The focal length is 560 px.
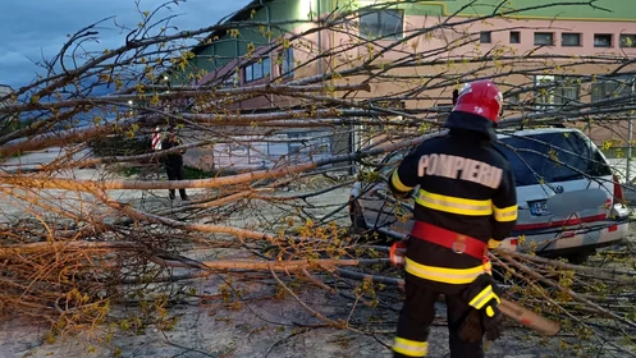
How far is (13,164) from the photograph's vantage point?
5016mm

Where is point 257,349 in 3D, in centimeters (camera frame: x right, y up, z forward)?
(-44, -126, 405)

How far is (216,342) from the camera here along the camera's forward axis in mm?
4192

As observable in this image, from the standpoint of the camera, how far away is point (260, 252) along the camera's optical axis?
5.41m

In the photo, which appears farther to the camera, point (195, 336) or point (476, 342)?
point (195, 336)

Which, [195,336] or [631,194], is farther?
[631,194]

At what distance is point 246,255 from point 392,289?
1848mm

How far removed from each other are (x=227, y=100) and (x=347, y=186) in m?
1.42

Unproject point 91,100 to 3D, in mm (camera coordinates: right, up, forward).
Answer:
(-1878, 653, 4553)

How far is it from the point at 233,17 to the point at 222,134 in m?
0.97

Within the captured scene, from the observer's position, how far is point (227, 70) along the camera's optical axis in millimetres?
5178

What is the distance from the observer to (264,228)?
5.79m

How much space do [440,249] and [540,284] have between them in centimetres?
193

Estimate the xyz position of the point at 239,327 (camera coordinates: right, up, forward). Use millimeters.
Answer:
(-639, -1219, 4494)

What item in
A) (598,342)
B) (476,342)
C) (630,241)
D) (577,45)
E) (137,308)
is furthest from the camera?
(577,45)

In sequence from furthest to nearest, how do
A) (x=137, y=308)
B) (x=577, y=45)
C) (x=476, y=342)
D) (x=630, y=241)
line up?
(x=577, y=45)
(x=630, y=241)
(x=137, y=308)
(x=476, y=342)

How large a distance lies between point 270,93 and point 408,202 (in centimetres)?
159

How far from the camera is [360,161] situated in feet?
16.1

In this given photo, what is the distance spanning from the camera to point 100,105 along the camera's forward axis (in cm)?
462

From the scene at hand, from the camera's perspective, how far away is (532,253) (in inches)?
169

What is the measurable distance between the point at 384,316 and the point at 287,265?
3.07 ft

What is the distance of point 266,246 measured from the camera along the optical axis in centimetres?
543

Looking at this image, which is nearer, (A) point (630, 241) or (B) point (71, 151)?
(B) point (71, 151)
